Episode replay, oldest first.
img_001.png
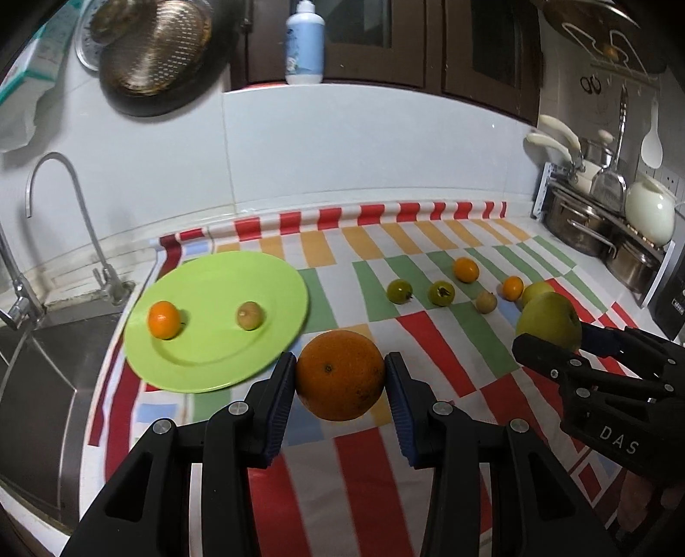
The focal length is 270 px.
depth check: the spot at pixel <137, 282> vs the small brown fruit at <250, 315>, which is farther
the spot at pixel <137, 282>
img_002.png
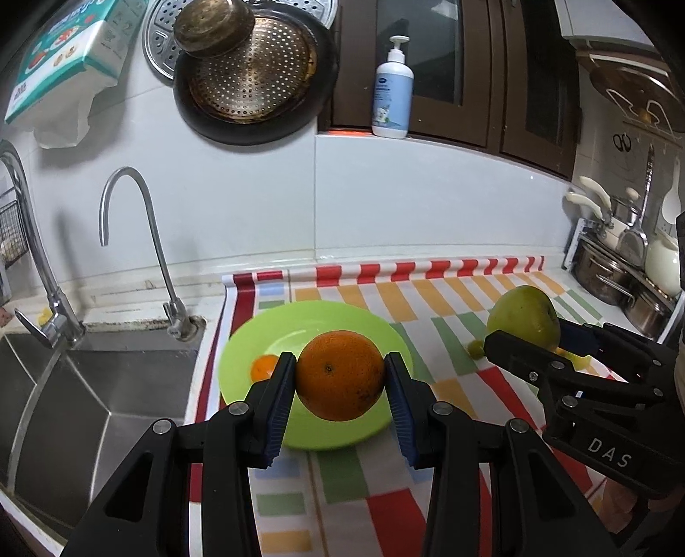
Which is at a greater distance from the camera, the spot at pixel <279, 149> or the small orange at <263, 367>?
the spot at pixel <279, 149>
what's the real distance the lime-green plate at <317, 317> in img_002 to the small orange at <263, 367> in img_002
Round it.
about 13 centimeters
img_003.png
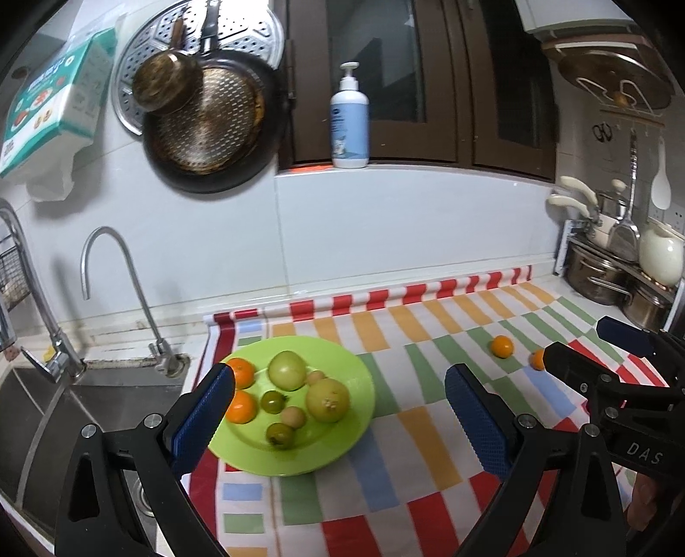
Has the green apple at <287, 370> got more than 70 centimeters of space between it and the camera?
no
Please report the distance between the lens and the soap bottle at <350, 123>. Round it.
about 37 centimeters
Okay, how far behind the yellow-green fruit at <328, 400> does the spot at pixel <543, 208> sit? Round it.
about 27 centimeters
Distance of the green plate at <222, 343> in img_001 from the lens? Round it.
about 24 centimeters
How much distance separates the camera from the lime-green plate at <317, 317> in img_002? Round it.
about 36 centimeters
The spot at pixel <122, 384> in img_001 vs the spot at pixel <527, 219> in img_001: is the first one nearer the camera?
yes
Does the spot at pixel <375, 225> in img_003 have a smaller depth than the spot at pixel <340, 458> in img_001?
no
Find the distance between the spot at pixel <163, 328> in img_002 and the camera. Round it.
about 36 centimeters
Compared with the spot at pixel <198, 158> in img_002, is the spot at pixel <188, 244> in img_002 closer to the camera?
no
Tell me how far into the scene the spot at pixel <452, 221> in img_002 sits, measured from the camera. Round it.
about 47 centimeters
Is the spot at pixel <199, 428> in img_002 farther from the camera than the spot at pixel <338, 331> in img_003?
no
